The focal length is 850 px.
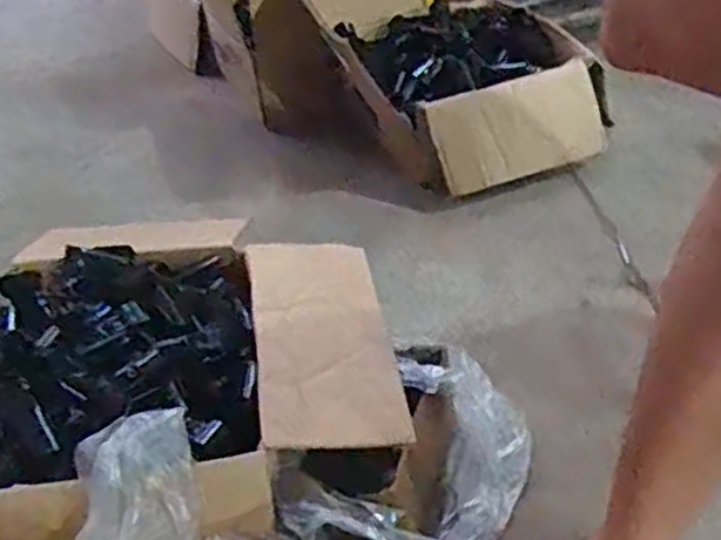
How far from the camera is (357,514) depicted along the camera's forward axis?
72.9 cm

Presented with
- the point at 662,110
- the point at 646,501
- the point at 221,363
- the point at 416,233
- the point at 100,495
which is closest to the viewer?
the point at 646,501

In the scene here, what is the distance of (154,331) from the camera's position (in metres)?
0.885

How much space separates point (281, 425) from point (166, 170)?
750 millimetres

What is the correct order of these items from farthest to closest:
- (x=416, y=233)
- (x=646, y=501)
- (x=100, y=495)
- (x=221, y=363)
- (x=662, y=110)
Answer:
(x=662, y=110) → (x=416, y=233) → (x=221, y=363) → (x=100, y=495) → (x=646, y=501)

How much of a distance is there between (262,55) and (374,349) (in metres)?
0.804

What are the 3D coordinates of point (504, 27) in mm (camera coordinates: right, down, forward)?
(242, -408, 1448)

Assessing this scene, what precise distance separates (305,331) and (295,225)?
39.4 centimetres

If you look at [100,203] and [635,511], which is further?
[100,203]

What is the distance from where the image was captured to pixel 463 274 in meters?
1.137

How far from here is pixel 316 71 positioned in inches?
58.21

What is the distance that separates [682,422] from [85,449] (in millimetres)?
470

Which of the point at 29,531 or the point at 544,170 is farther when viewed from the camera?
the point at 544,170

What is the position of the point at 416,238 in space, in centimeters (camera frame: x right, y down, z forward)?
(7.9, -4.3, 120.0)

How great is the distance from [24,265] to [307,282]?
0.349 metres

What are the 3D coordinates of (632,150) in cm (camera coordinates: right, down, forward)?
(43.7, -19.1, 137.0)

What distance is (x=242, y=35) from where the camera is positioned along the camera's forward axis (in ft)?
4.824

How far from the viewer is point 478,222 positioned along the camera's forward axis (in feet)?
3.972

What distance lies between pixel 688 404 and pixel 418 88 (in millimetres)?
832

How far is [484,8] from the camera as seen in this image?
146.7 cm

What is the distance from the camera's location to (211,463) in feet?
2.432

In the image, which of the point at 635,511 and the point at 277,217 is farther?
the point at 277,217

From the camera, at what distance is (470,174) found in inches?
48.62
